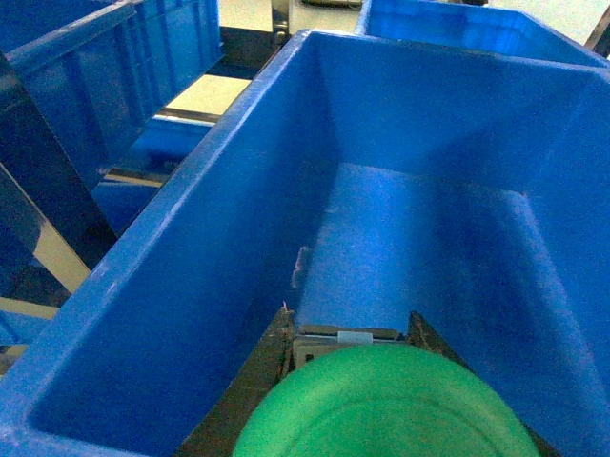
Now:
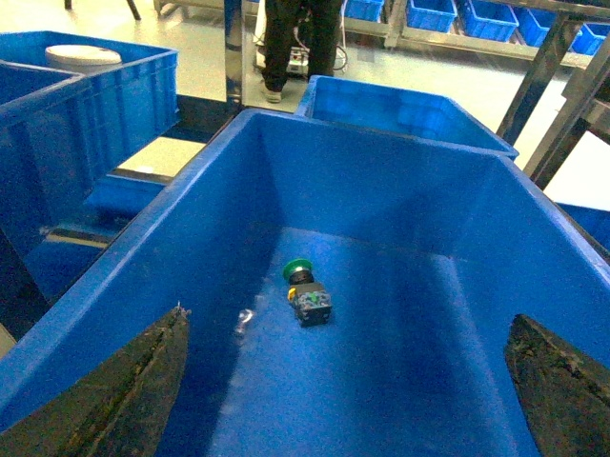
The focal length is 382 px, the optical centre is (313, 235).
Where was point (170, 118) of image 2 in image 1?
[214, 53]
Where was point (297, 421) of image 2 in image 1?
hidden
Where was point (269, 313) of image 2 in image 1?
[330, 250]
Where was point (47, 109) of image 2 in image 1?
[95, 38]
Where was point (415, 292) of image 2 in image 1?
[486, 231]
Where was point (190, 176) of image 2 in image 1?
[250, 99]
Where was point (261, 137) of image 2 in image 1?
[318, 60]
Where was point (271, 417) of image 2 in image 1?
hidden
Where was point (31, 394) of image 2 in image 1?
[114, 318]
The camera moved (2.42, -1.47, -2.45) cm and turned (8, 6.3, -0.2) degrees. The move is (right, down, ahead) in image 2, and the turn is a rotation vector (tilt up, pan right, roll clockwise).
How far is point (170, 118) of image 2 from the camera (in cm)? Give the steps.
Match in image 1: (214, 53)
Lens distortion: small
Corrected for the turn = (214, 53) rotated by (-8, -6.3, 0.2) degrees = (175, 109)
Shift in y = 109 − 118 = -9 px, too small to triangulate
Depth ≈ 89.3 cm
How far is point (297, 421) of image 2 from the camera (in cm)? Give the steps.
Match in image 1: hidden, so can't triangulate
Depth ≈ 33.2 cm
